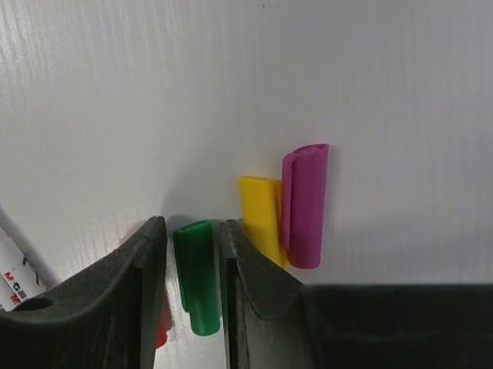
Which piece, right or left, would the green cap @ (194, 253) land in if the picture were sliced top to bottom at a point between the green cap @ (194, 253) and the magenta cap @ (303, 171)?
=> Left.
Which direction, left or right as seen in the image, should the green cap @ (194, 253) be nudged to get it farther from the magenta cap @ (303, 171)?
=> Left.
